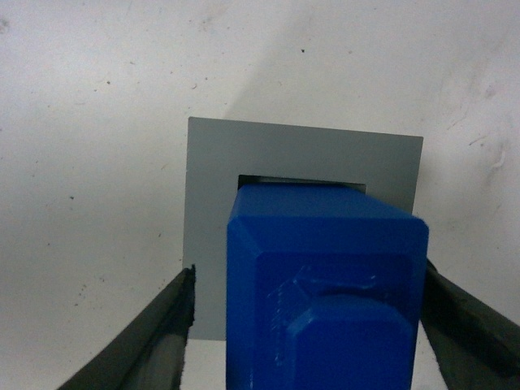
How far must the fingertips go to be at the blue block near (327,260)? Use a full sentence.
The Euclidean distance from the gripper fingertips to the blue block is 3.2cm.
